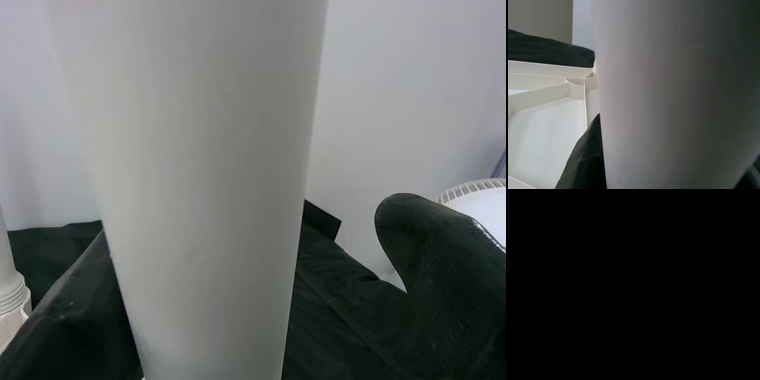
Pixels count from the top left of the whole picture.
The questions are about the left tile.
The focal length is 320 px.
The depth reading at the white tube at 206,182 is 5.3 cm.
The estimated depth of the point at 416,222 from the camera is 7.9 cm.
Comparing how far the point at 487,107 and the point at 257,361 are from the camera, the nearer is the point at 257,361.
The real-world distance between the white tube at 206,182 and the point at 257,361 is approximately 3.8 cm.
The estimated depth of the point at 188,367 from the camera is 6.2 cm.
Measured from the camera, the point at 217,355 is 6.1 cm away.
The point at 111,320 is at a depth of 5.8 cm.
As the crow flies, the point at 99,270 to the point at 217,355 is 2.8 cm.
